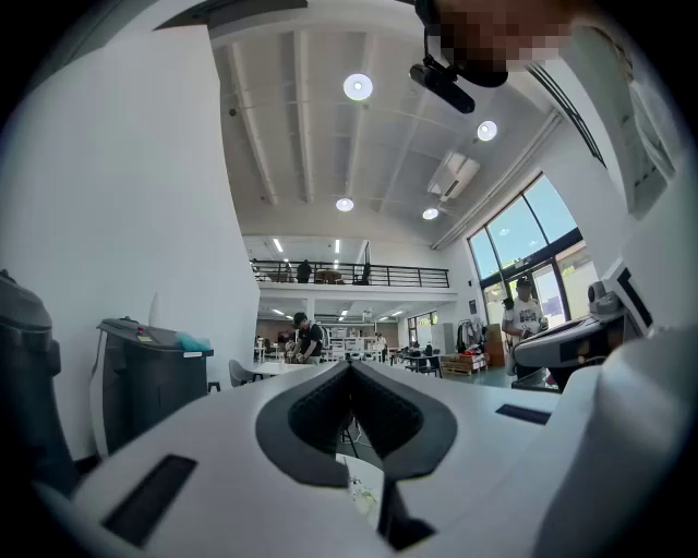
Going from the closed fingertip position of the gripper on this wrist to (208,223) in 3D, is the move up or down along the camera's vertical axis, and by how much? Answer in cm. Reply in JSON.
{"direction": "up", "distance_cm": 71.3}

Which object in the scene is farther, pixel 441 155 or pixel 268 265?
pixel 268 265

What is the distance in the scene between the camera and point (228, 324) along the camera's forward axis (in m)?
1.995

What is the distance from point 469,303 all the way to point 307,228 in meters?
6.080

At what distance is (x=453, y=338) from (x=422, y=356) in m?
3.130

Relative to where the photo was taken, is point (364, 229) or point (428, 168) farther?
point (364, 229)

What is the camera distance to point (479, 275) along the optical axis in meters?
4.636

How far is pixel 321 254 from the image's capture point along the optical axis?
7050mm

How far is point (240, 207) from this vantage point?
514.0 cm

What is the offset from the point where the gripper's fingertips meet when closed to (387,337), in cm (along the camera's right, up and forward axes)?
(180.4, -246.8, 705.8)

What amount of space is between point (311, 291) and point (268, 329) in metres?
3.932

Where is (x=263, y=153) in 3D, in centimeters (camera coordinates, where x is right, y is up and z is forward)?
(-241.4, 370.1, 371.0)

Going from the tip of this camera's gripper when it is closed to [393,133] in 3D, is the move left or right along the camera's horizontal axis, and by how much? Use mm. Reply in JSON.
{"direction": "right", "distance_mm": 1197}

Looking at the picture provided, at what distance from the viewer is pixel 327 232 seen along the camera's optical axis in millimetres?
5686

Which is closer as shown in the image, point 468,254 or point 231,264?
point 231,264

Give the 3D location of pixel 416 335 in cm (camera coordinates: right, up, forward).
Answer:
(301.2, -235.5, 679.2)

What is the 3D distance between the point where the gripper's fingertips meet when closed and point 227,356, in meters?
2.635

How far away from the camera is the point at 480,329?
13.634 ft

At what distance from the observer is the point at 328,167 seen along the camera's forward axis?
4495mm

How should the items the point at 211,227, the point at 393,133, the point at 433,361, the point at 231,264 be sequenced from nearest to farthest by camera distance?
the point at 211,227, the point at 231,264, the point at 433,361, the point at 393,133

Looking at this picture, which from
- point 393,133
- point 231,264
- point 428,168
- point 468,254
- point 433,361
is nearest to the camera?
point 231,264

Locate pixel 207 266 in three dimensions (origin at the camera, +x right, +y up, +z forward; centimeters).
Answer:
(-158.7, 17.6, 154.0)

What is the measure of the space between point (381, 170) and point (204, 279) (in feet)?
17.235

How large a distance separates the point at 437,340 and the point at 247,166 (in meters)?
8.445

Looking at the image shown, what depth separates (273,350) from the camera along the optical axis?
23.211ft

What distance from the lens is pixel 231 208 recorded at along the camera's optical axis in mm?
1951

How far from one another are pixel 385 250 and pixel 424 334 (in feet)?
12.717
